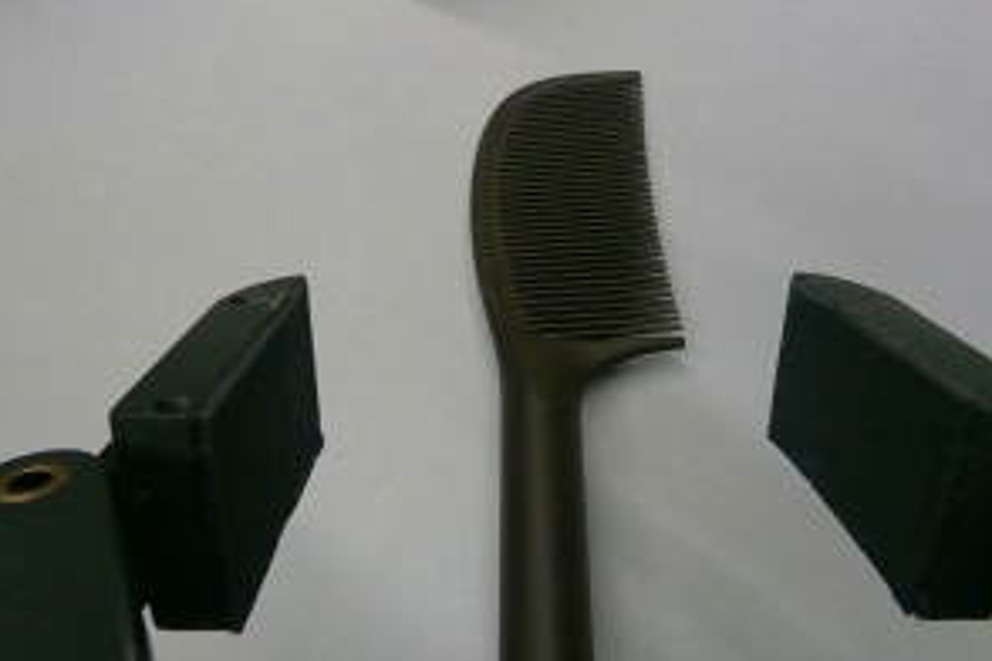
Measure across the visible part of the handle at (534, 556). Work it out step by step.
Actual size: about 1.7 cm
Edge pixels: (504, 556), (585, 556)
Size in pixels = 585 - 504 = 81 px
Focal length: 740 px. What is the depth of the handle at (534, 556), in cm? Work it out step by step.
Distance = focal length * actual size / size in pixels = 740 * 1.7 / 81 = 15.5 cm
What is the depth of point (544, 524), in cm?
15.5
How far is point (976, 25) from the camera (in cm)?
21.7
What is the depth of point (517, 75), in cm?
24.5
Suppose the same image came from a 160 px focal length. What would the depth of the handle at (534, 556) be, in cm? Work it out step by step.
Distance = focal length * actual size / size in pixels = 160 * 1.7 / 81 = 3.4 cm
